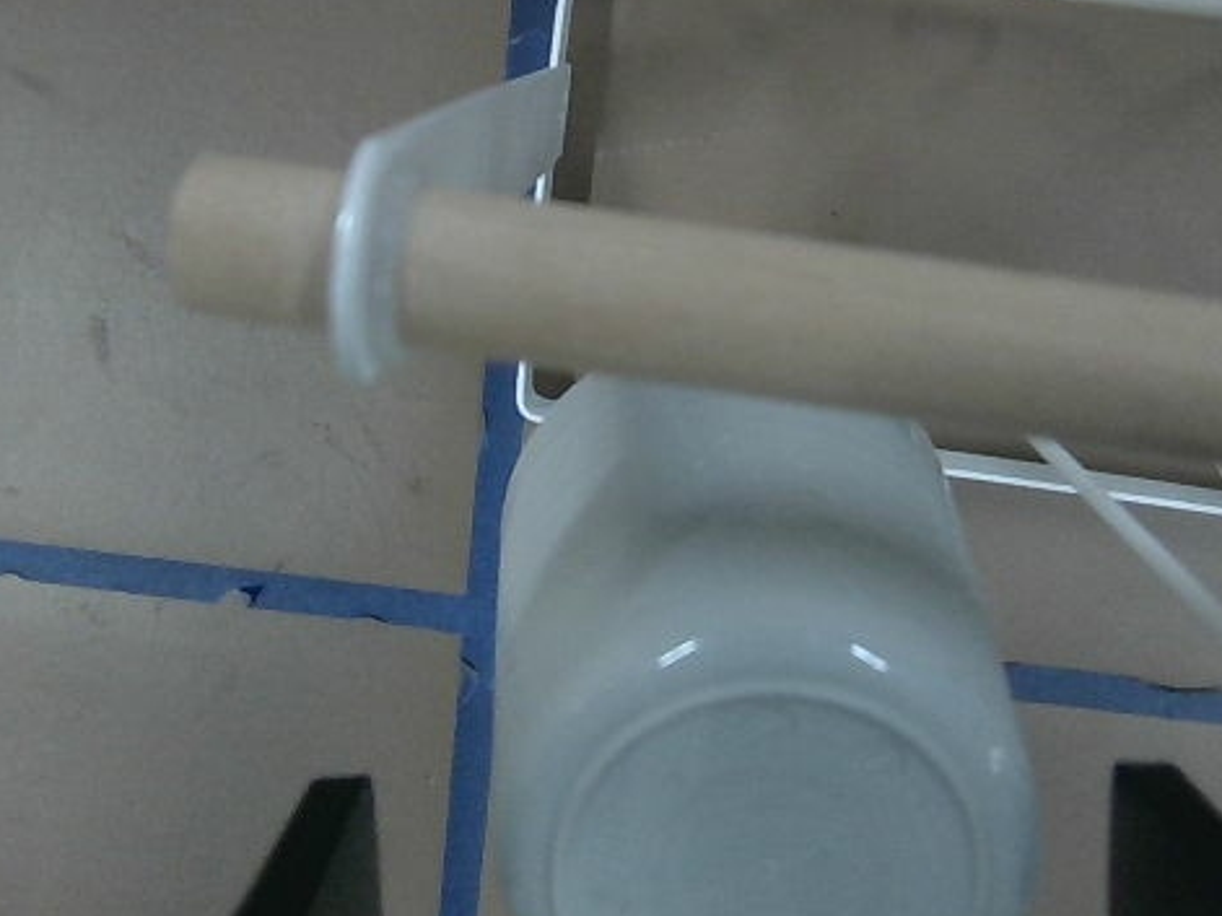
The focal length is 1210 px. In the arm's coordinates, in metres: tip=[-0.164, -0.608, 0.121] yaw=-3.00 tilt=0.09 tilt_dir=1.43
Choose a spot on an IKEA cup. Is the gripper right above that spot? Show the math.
IKEA cup: pixel (761, 777)
Spot straight below the gripper: (735, 799)
Offset right in the image ≈ 0.001 m
Offset up in the image ≈ 0.024 m
Image right, in the arm's axes = (cos(yaw), sin(yaw)) = (cos(-3.00), sin(-3.00)) = (-0.990, -0.141)
Image up, in the arm's axes = (-sin(yaw), cos(yaw)) = (0.141, -0.990)
Move = offset right × image right + offset up × image up = 0.001 × (-0.990, -0.141) + 0.024 × (0.141, -0.990) = (0.002, -0.024) m
Target = tip + move = (-0.164, -0.608) + (0.002, -0.024) = (-0.162, -0.632) m
Distance to move = √(0.002² + (-0.024)²) = 0.024 m
Lined up (within 0.02 m)? 0.024 ≥ 0.02, so no
